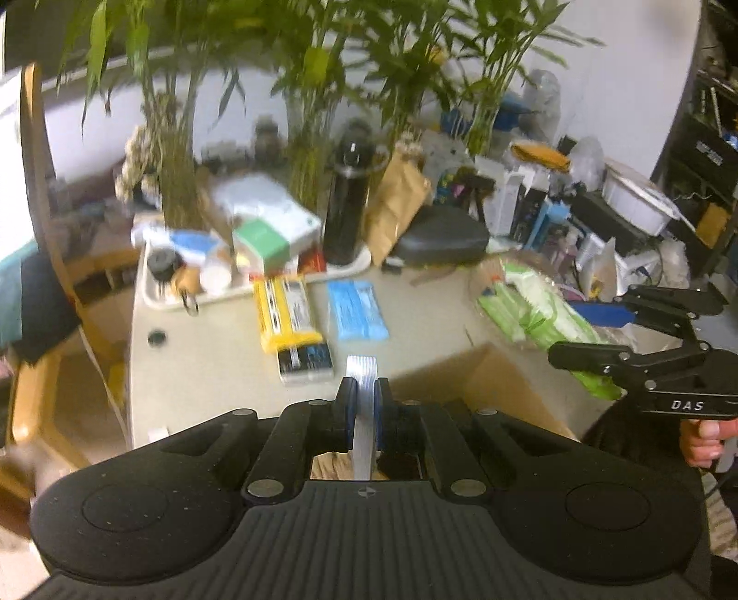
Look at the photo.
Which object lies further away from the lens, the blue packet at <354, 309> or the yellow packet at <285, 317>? the blue packet
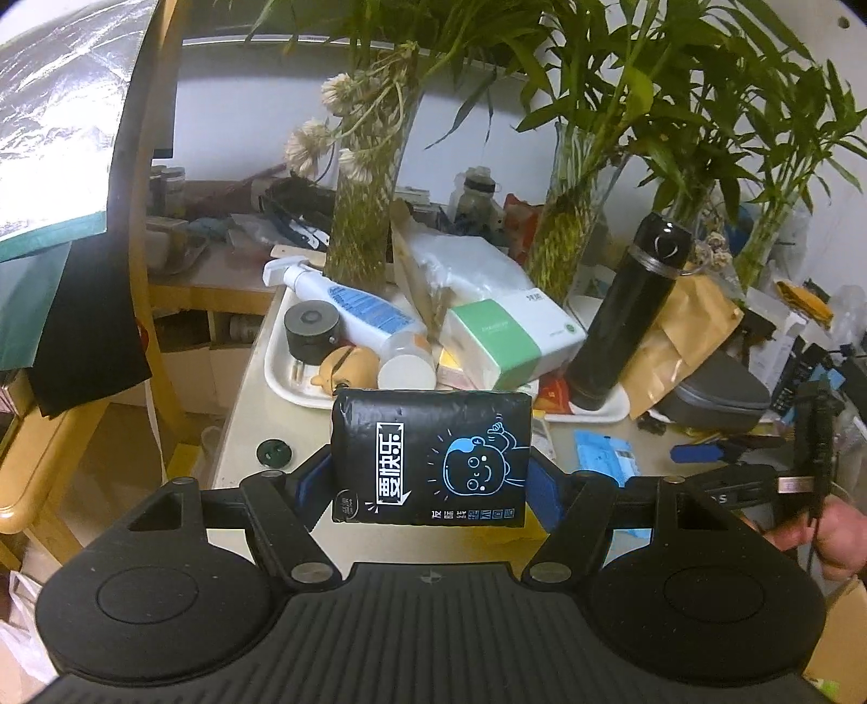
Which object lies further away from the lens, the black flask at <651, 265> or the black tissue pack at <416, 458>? the black flask
